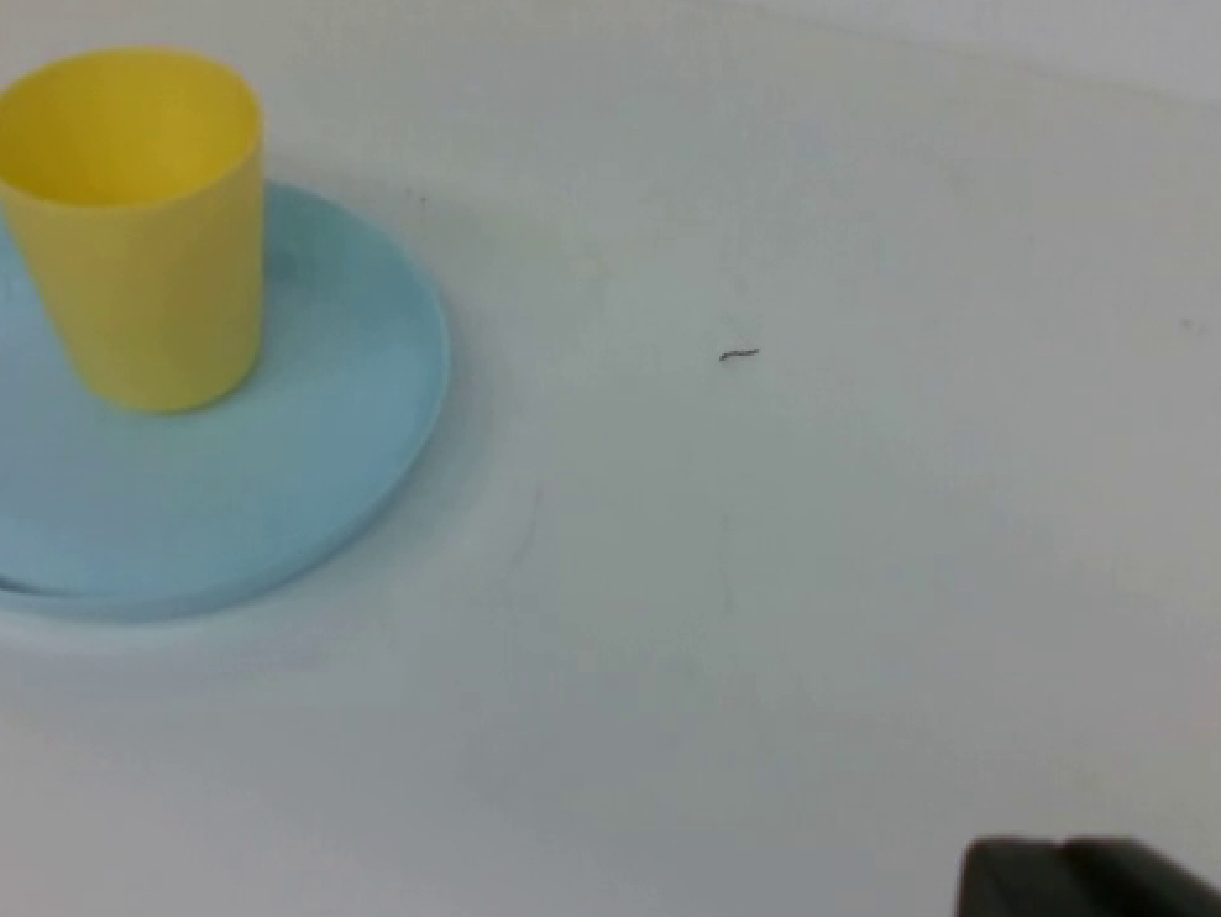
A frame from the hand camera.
The overall length of the cup @ <137, 228> works out to 10 cm.
The physical width of the cup @ <137, 228> comes out to 7 cm.
The camera's distance to the cup @ <137, 228> comes out to 39 cm.
